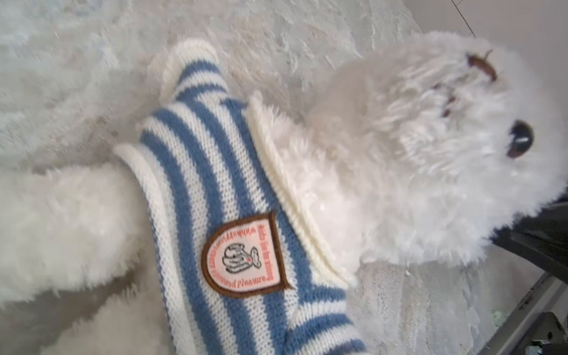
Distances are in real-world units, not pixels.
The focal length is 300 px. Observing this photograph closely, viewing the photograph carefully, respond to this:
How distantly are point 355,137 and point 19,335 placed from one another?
20.0 cm

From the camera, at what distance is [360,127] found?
16.1 centimetres

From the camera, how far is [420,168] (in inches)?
5.99

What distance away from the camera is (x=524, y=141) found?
0.520 ft

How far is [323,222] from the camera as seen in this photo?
14.9cm

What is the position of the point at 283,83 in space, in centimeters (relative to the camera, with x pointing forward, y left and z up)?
(35.9, 0.6, 9.6)

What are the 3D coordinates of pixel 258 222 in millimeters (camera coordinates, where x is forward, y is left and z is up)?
(134, 12, -19)

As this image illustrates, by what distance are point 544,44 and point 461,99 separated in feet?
2.031

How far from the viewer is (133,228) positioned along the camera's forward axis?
0.452 ft

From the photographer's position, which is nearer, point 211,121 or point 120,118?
point 211,121

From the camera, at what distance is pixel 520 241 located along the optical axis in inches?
7.70

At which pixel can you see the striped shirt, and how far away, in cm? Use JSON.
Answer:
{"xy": [221, 217], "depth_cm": 13.3}

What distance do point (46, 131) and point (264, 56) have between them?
0.806ft

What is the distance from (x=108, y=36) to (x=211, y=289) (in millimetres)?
230

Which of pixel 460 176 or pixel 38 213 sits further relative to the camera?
pixel 460 176

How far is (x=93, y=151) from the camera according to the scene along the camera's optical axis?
193 mm

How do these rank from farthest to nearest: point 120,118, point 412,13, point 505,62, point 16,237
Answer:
point 412,13 > point 120,118 > point 505,62 > point 16,237

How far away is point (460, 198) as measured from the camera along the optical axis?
157mm
